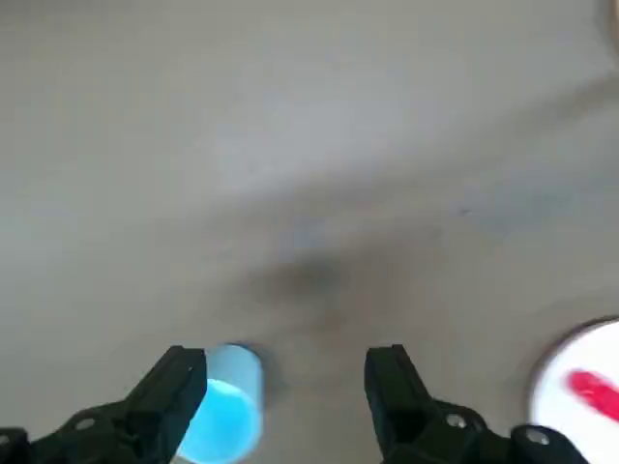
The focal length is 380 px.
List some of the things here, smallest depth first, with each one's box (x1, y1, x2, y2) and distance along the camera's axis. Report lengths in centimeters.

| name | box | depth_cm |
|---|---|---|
| light blue cup | [177, 344, 263, 464] | 33.1 |
| white plate | [530, 321, 619, 464] | 36.4 |
| red object | [567, 370, 619, 421] | 36.8 |

